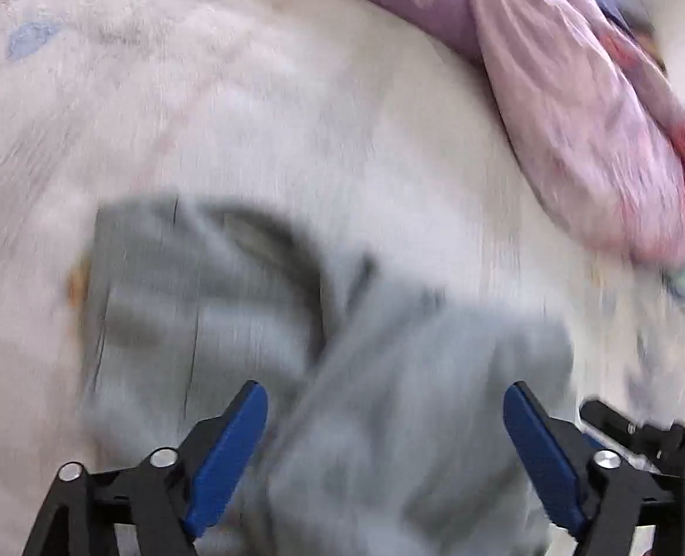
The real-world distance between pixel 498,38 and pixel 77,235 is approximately 20.0 inches.
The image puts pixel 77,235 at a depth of 7.5 inches.
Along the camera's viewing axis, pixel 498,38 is 14.7 inches out.
